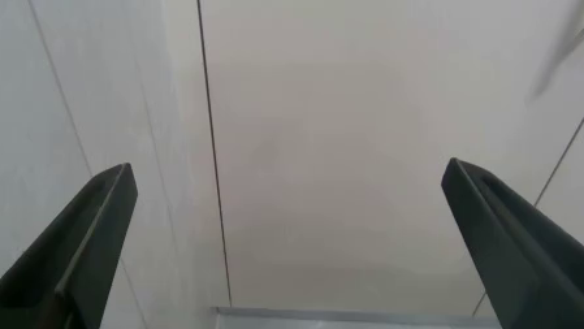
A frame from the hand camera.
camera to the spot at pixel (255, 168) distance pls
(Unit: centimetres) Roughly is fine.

53 centimeters

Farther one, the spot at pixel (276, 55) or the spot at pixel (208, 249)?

the spot at pixel (208, 249)

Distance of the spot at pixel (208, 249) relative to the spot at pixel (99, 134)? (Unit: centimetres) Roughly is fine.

36 centimeters

